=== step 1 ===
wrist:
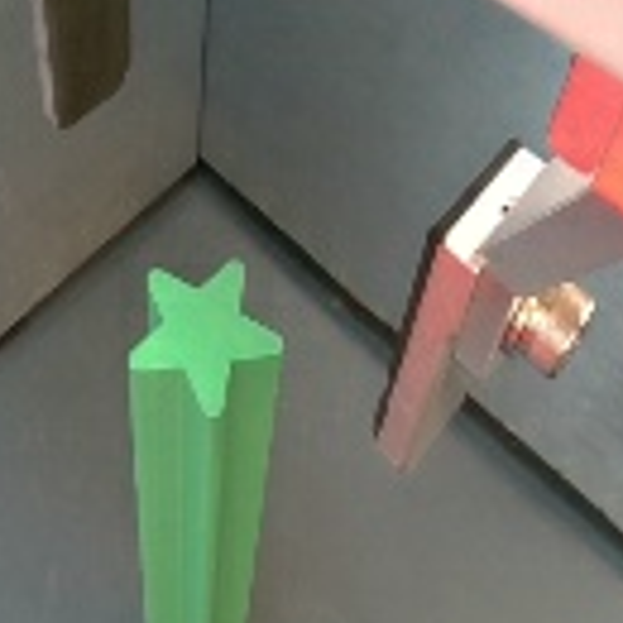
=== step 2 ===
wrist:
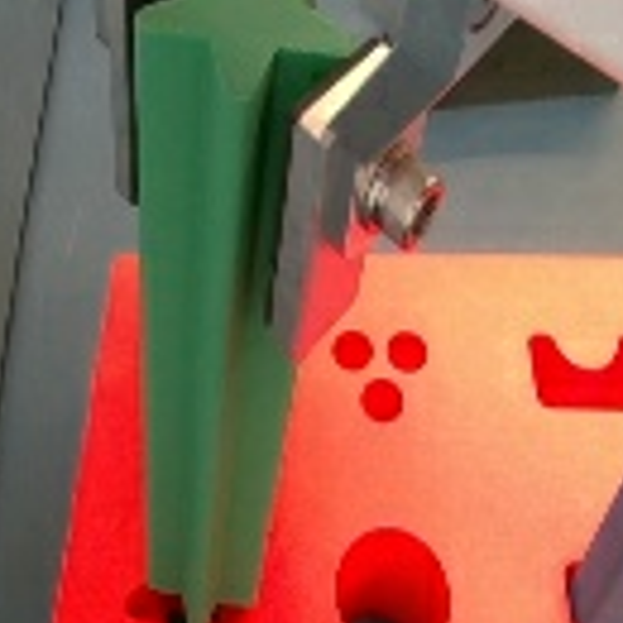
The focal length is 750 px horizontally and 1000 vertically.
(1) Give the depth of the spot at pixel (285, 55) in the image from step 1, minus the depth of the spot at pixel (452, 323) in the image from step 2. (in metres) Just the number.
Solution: 0.096
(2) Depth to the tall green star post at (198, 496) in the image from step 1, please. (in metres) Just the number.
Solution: 0.179
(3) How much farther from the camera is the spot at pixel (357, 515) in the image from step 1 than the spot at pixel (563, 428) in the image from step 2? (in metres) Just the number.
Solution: 0.047
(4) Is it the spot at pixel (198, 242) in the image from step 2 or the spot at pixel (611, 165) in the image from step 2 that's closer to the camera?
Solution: spot at pixel (198, 242) in the image from step 2
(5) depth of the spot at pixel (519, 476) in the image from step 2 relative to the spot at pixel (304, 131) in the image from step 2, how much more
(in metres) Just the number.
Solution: 0.153
